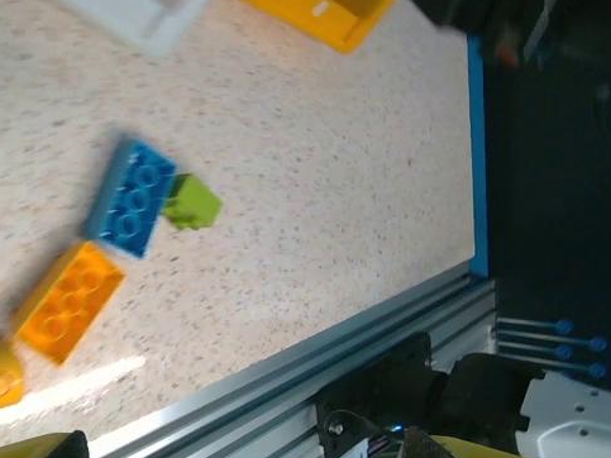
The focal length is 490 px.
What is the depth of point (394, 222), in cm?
51.7
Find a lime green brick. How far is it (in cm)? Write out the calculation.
Location: (194, 206)
Edges: (183, 228), (202, 184)
Size in the image = sqrt((202 - 183)^2 + (228 - 184)^2) = 48 px
Actual size ≈ 3.1 cm
Distance = focal length * actual size / size in the image = 490 * 3.1 / 48 = 31.6 cm
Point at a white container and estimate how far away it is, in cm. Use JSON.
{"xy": [146, 10], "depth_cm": 26.0}
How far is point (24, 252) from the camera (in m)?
0.27
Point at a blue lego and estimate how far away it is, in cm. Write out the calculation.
Location: (141, 175)
Edges: (112, 244), (151, 148)
Size in the image = sqrt((151 - 112)^2 + (244 - 148)^2) = 104 px
Actual size ≈ 6.2 cm
Distance = focal length * actual size / size in the image = 490 * 6.2 / 104 = 29.2 cm
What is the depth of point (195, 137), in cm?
33.9
